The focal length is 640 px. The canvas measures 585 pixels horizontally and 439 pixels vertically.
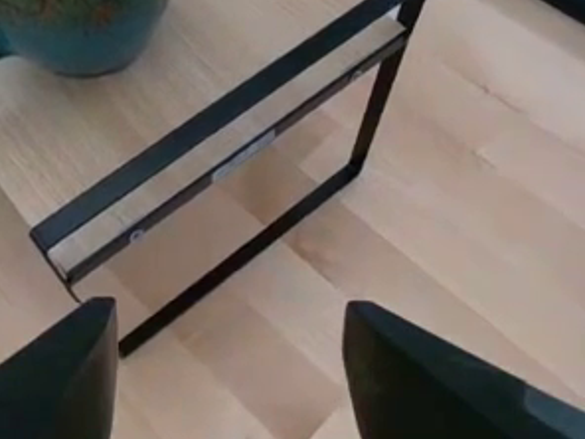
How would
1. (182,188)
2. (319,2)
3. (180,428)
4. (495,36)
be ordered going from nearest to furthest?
(182,188) < (319,2) < (180,428) < (495,36)

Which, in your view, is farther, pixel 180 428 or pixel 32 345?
pixel 180 428

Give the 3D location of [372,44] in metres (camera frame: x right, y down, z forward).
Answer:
(0.036, -0.083, 0.315)

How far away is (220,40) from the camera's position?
305 millimetres

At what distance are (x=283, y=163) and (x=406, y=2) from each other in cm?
17.2

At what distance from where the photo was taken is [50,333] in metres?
0.09

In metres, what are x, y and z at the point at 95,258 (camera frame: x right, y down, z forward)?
(-0.083, 0.016, 0.263)

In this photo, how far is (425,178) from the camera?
457 mm

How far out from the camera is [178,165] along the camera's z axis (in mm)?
274

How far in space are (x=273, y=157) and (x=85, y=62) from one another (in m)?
0.20

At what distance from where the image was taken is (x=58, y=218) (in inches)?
8.96

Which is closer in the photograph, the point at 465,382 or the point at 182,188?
the point at 465,382

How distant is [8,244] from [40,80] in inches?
6.27

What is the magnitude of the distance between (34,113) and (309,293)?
0.21m

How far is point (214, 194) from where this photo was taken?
0.43 m

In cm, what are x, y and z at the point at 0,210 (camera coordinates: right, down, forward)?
(-19.9, -0.6, 41.4)

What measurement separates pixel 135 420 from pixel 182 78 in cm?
20.2

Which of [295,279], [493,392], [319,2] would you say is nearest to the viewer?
[493,392]

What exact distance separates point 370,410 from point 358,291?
0.32 meters

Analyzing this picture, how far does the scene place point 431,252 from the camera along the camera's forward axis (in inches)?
17.08

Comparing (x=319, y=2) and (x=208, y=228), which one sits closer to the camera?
(x=319, y=2)

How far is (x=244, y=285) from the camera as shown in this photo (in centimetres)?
41.1

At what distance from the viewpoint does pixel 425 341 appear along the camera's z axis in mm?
94
